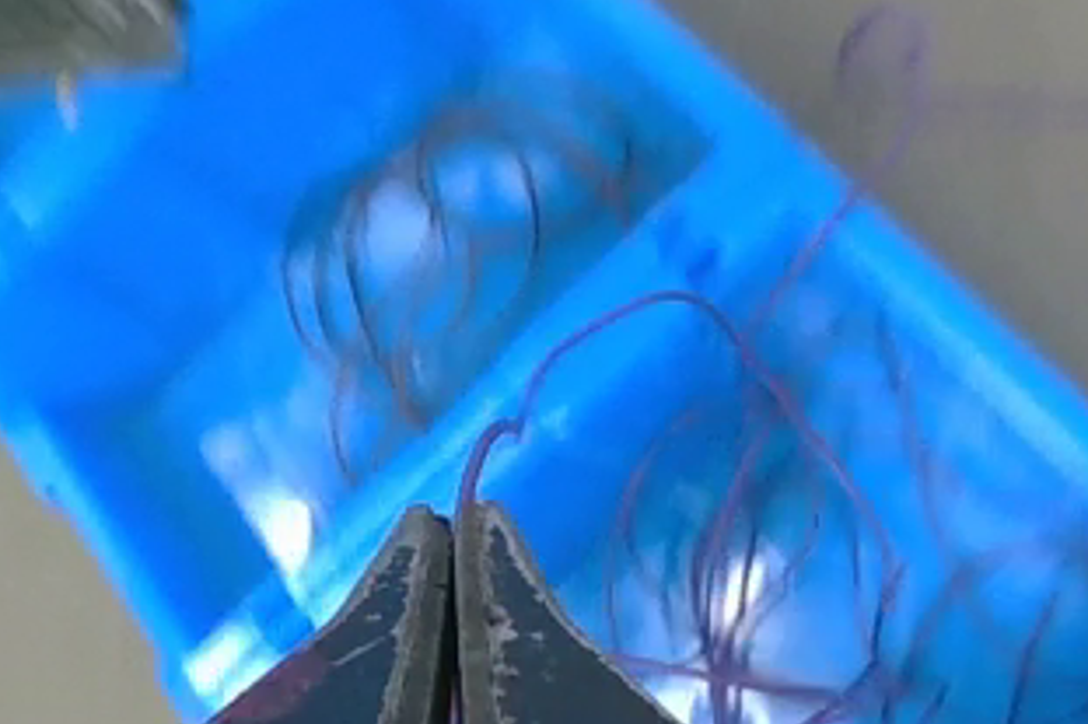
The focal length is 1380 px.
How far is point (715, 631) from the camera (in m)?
0.411
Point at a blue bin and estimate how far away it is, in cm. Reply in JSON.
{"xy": [425, 78], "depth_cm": 46.6}
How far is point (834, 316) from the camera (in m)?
0.403
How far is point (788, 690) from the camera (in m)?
0.399
